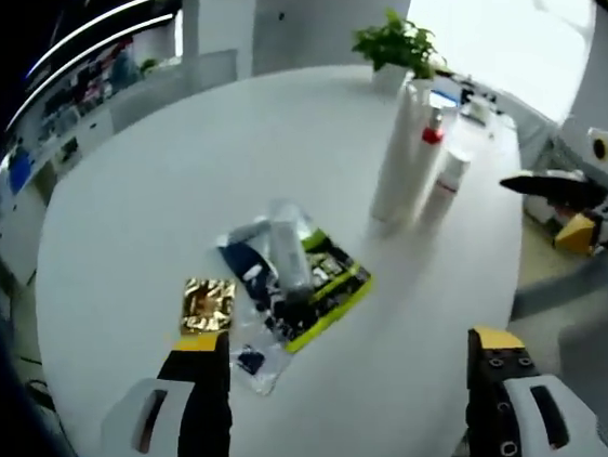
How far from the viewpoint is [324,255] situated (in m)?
0.253

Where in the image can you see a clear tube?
(288, 253)

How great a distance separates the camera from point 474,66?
1215 mm

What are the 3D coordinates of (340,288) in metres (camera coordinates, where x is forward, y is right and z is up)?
(0.225, 0.036, -0.061)

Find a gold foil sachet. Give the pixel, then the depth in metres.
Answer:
[207, 303], 0.216 metres

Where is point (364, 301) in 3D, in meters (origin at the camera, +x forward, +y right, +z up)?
(0.217, 0.059, -0.073)

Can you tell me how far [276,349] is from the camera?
187mm

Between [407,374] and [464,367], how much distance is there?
0.066 metres

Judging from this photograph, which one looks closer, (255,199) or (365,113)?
(255,199)

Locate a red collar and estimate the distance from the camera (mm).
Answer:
[432, 136], 202 mm

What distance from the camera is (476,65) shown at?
1.194 metres

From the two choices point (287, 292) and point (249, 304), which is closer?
point (287, 292)

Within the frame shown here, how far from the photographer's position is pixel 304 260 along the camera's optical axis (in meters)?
0.214

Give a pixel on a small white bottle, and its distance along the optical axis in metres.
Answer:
(447, 183), 0.209 metres

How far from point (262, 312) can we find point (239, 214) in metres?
0.140

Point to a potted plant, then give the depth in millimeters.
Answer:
(398, 47), 607 millimeters

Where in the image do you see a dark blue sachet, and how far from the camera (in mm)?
[250,271], 240 mm

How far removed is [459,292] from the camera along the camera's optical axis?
21.3 centimetres

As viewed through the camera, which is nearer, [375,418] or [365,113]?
[375,418]

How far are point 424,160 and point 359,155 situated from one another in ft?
0.620

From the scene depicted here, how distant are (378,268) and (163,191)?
360 millimetres

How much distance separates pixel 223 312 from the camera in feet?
0.691

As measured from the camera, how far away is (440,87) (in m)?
0.639
